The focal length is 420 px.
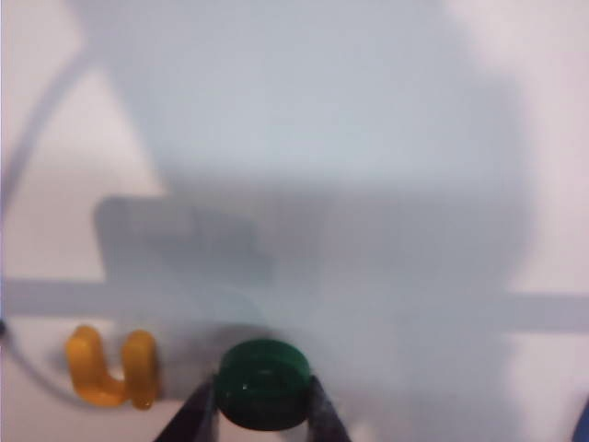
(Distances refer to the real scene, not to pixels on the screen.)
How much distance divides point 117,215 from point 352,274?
0.06m

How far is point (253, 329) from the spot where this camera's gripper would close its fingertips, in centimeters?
1.8

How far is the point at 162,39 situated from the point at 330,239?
0.182 feet

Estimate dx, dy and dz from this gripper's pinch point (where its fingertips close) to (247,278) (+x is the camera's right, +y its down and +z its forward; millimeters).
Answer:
(-4, -22, 9)

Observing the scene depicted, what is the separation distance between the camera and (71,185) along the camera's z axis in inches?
3.79

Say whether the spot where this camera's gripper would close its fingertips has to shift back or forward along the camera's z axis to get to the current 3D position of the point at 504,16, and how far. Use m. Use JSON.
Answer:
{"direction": "back", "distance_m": 0.017}

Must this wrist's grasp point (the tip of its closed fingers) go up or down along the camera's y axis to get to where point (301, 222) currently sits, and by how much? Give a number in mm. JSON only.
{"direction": "up", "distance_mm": 37}

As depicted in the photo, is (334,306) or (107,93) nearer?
(107,93)

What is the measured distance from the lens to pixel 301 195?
3.75 inches

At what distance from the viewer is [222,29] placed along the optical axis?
0.08 metres

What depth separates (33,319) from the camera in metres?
0.11

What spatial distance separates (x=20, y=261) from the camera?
0.10 metres

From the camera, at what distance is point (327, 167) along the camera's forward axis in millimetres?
92

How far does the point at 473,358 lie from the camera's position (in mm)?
113

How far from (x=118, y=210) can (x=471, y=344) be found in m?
0.10

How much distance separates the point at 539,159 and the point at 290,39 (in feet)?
0.19

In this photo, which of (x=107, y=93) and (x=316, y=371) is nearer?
(x=107, y=93)

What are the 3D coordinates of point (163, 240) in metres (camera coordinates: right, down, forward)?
(-0.033, 0.005, 0.101)

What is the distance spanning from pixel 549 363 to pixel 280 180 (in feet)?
0.29

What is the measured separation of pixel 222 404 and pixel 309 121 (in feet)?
0.22

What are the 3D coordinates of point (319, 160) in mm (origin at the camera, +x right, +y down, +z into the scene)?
(4, -13, 92)

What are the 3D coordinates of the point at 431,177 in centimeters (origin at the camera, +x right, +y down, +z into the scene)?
(2.9, -0.9, 9.2)

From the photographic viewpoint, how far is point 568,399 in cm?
11.8

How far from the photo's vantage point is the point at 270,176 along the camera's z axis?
9.4cm

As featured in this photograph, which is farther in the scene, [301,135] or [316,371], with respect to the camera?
[316,371]
